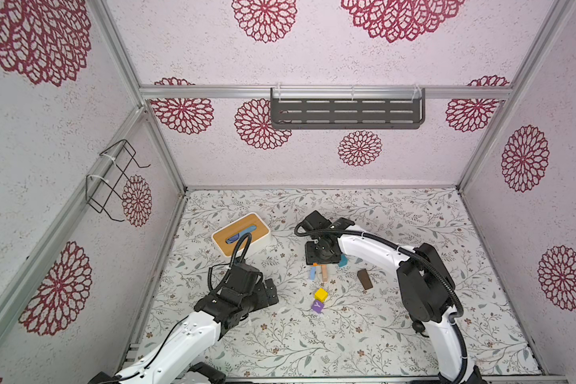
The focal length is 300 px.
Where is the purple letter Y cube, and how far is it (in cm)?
(317, 306), 90.3 cm
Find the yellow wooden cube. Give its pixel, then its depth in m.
(321, 295), 0.921 m
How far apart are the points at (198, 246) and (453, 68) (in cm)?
102.0
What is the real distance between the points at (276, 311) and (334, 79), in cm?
74.6
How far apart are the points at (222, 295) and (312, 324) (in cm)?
33.1
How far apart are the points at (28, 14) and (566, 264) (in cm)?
136.5
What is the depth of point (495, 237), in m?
1.086
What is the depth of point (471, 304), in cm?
91.8
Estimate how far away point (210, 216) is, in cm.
114.9
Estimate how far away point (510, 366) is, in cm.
80.7
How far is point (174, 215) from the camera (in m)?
1.208
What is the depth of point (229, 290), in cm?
65.6
